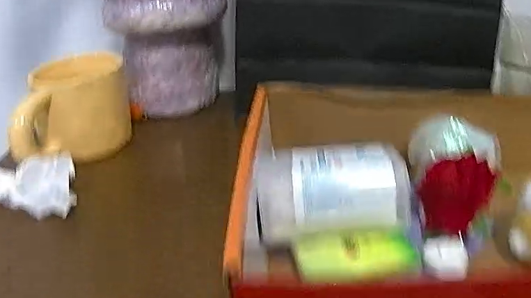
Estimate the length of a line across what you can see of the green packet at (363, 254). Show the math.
Actual span: about 7.0 cm
Edge pixels: (293, 257), (416, 252)
Span in the image = sqrt((416 - 293)^2 + (257 - 252)^2) = 123 px
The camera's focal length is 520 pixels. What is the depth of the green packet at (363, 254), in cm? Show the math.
Distance from the camera = focal length * actual span / span in the image = 520 * 7.0 / 123 = 29.6 cm
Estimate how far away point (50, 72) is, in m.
0.446
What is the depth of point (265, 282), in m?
0.196
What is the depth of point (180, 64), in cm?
50.6
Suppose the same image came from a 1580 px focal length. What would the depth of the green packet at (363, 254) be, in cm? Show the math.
Distance from the camera = focal length * actual span / span in the image = 1580 * 7.0 / 123 = 89.9 cm
